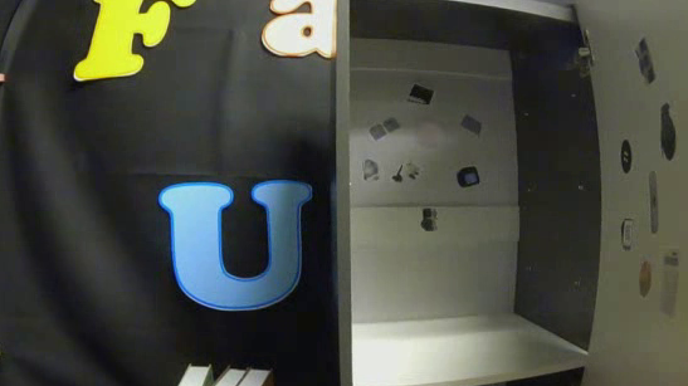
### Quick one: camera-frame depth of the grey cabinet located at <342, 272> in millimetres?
432

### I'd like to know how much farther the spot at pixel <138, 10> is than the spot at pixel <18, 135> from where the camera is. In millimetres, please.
146

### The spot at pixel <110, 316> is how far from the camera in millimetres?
734

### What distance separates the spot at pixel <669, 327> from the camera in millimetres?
313

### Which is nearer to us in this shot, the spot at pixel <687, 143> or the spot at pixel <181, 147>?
spot at pixel <687, 143>

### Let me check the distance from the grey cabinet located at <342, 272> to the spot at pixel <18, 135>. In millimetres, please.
795

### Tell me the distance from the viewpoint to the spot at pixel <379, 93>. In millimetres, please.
776

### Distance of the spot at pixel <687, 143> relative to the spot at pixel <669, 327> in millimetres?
232

